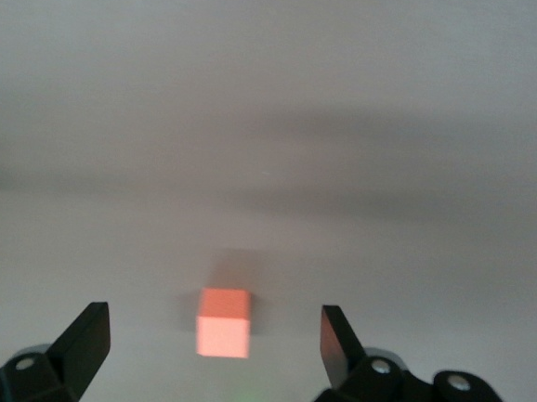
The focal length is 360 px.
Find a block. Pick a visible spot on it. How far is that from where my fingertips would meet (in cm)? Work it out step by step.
Where the fingertips would meet: at (218, 311), depth ≈ 16.4 cm
Block: at (224, 309), depth ≈ 46.8 cm
Ahead = object depth - fingertip depth = 46.8 - 16.4 = 30.4 cm
Right of the fingertips ≈ -1.2 cm
Down from the fingertips ≈ 10.9 cm
Distance = √(ahead² + right² + down²) = √(30.4² + (-1.2)² + 10.9²) = 32.3 cm
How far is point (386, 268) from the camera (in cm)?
48.8
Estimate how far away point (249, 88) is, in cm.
40.2
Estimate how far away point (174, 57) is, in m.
0.390
